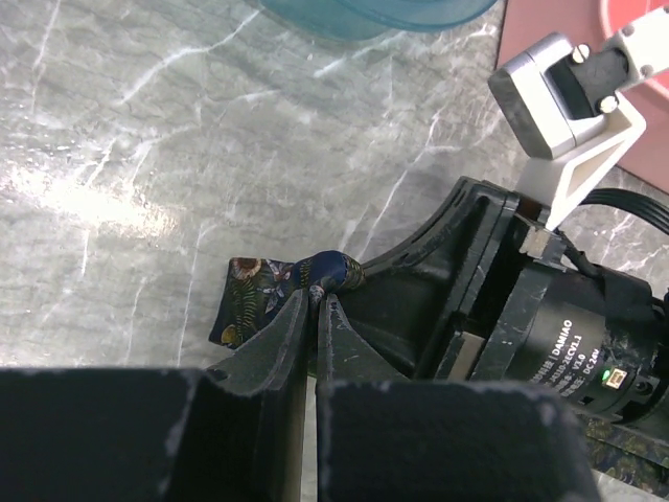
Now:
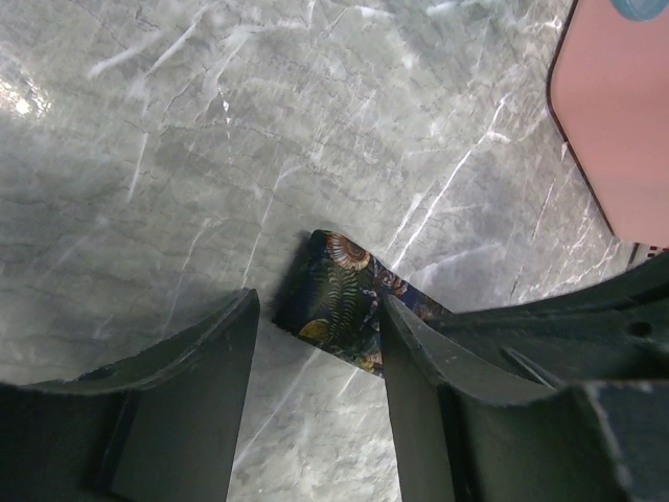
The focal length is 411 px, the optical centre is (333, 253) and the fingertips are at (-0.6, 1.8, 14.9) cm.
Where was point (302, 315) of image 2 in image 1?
[220, 328]
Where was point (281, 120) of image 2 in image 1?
[191, 195]
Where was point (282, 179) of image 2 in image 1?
[202, 237]
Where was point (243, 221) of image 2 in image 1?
[174, 274]
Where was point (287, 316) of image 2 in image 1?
[214, 333]
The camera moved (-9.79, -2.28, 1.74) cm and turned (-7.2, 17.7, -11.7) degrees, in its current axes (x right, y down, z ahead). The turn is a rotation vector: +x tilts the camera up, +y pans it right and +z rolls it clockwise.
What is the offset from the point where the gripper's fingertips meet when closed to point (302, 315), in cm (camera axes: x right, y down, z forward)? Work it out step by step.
Same point in image 1: (220, 328)
Lens distortion: small
Corrected for the turn = (220, 328) rotated by (7.2, -17.7, 11.7) degrees = (59, 241)
Parallax in x = 59 - 302 = -243 px
Pixels from centre = 59 - 333 = -274 px
Depth = (focal length * move right - pixels from centre * move ahead) / parallax = (411 * (-9.79) - (-274) * 1.74) / (-243) = (-4023.69 - (-476.76)) / (-243) = -3546.93 / (-243) = 14.6 cm
Right of the camera = (x - centre x) * depth / focal length = (302 - 333) * 14.6 / 411 = -1.1 cm
Down from the camera = (y - centre y) * depth / focal length = (315 - 253) * 14.6 / 411 = 2.2 cm
Offset = (right, down, depth) - fingertips = (-1.1, 2.2, 14.6) - (-0.6, 1.8, 14.9) = (-0.5, 0.4, -0.3) cm
Between the fingers? yes
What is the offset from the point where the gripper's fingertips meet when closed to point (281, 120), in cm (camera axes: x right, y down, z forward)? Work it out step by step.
Same point in image 1: (191, 195)
Lens distortion: small
Corrected for the turn = (191, 195) rotated by (7.2, -17.7, 11.7) degrees = (44, 77)
Parallax in x = 44 - 281 = -237 px
Pixels from centre = 44 - 333 = -289 px
Depth = (focal length * move right - pixels from centre * move ahead) / parallax = (411 * (-9.79) - (-289) * 1.74) / (-237) = (-4023.69 - (-502.86)) / (-237) = -3520.83 / (-237) = 14.9 cm
Right of the camera = (x - centre x) * depth / focal length = (281 - 333) * 14.9 / 411 = -1.9 cm
Down from the camera = (y - centre y) * depth / focal length = (120 - 253) * 14.9 / 411 = -4.8 cm
Offset = (right, down, depth) - fingertips = (-1.9, -4.8, 14.9) - (-0.6, 1.8, 14.9) = (-1.3, -6.6, 0.0) cm
Between the fingers? no
